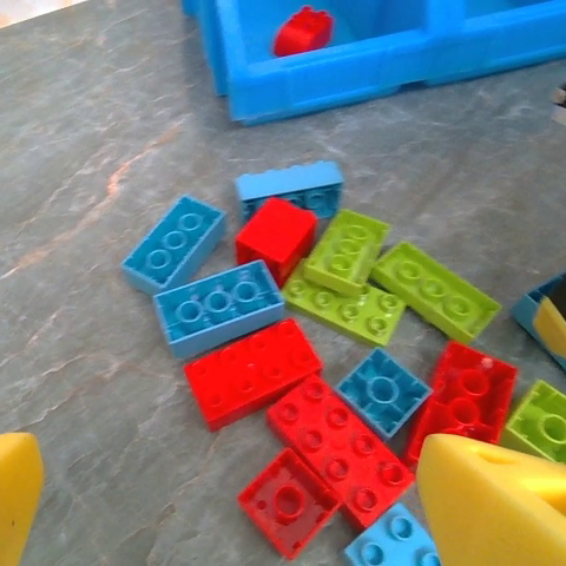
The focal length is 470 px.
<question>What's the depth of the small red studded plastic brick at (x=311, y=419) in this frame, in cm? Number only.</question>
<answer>21.5</answer>
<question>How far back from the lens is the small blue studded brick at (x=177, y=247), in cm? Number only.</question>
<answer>26.9</answer>
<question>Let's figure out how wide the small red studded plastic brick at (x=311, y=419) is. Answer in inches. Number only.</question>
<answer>1.2</answer>
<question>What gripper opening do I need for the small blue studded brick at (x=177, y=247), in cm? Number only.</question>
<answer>3.6</answer>
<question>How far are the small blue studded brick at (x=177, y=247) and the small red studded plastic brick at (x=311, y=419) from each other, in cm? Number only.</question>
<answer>12.1</answer>
